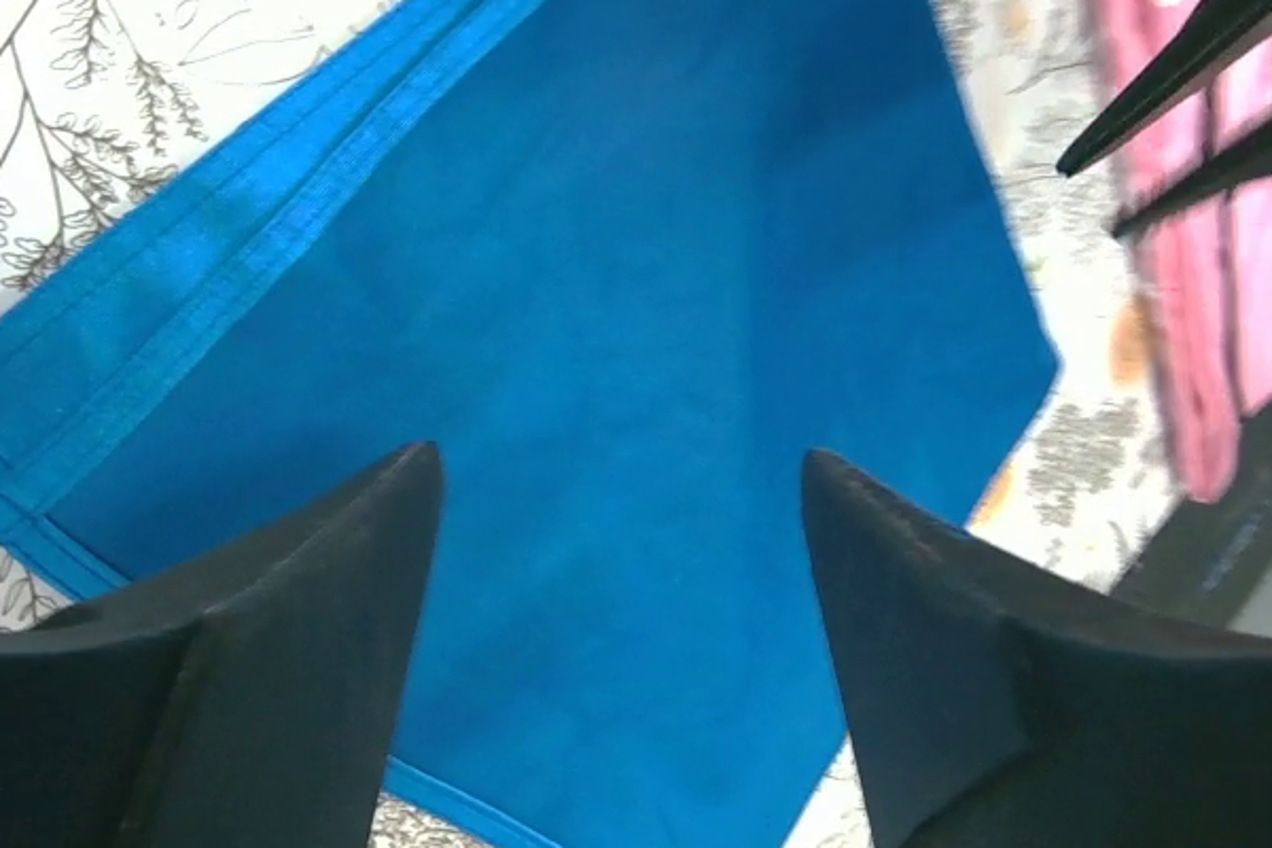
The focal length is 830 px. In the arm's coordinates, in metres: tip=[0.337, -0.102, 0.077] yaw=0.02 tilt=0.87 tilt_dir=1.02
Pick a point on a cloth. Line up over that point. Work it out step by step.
Cloth: at (1232, 268)
Spot straight below the gripper: (489, 405)
Offset right in the picture: about 0.369 m
Offset up in the picture: about 0.021 m
Picture right, in the arm's axes = (cos(yaw), sin(yaw)) = (cos(0.02), sin(0.02)) = (1.000, 0.020)
Picture up, in the arm's axes = (-sin(yaw), cos(yaw)) = (-0.020, 1.000)
Move = offset right * picture right + offset up * picture up = 0.369 * (1.000, 0.020) + 0.021 * (-0.020, 1.000) = (0.369, 0.028) m
Target = tip + move = (0.337, -0.102) + (0.369, 0.028) = (0.706, -0.074) m
Distance to move = sqrt(0.369^2 + 0.028^2) = 0.370 m
Already lined up (within 0.02 m)? 0.370 >= 0.02, so no
